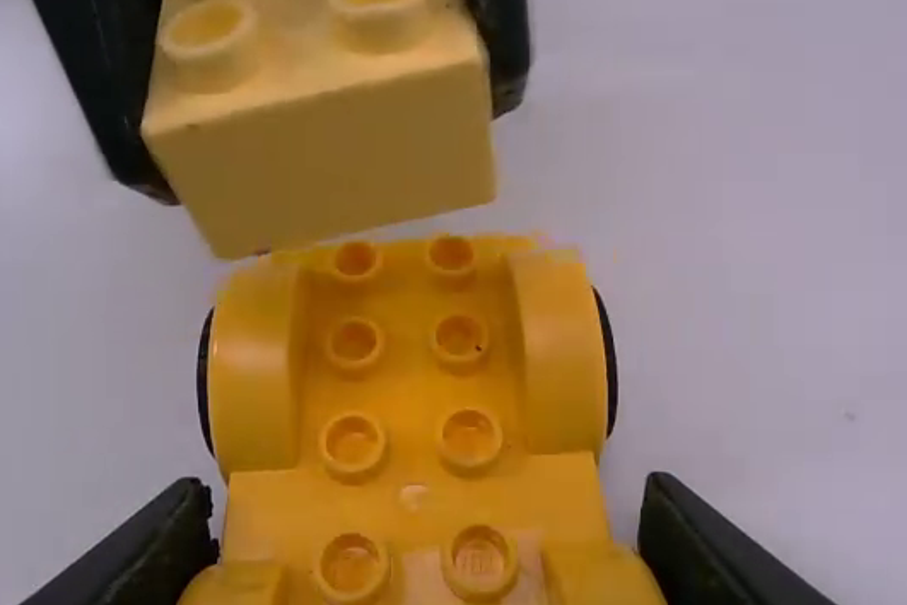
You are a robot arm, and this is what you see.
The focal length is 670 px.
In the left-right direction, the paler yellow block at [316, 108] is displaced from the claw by 1.1 centimeters left.
